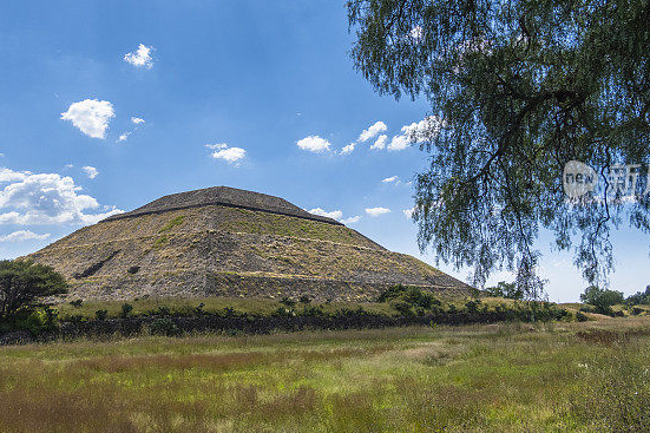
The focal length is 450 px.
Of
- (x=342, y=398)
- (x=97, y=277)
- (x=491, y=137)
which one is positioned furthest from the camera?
(x=97, y=277)

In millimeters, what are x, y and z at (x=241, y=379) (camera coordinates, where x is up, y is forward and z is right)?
(-4657, 13726, -2377)

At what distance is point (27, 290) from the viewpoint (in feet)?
98.3

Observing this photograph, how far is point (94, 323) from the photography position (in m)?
29.4

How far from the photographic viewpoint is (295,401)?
9.67 metres

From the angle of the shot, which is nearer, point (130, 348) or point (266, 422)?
point (266, 422)

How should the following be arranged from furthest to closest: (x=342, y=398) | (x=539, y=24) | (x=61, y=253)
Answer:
(x=61, y=253) → (x=342, y=398) → (x=539, y=24)

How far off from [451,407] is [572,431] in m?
2.10

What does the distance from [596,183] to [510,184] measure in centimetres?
149

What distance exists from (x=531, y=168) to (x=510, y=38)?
254 centimetres

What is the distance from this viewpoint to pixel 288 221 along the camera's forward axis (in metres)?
69.0

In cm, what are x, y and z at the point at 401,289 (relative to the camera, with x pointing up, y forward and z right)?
(-865, 5480, 933)

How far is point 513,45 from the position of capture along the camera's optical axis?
8055mm

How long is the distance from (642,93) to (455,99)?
3.07 metres

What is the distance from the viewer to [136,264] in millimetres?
50542

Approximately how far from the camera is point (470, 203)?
27.8ft

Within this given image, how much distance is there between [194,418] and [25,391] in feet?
17.5

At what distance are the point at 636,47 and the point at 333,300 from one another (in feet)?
146

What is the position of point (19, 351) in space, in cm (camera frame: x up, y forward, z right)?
(-586, 2155, -1346)

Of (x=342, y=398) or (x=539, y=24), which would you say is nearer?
(x=539, y=24)

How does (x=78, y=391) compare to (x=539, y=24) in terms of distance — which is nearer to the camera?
(x=539, y=24)

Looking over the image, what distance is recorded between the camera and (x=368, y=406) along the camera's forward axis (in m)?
8.80

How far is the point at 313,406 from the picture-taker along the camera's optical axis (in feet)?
30.4
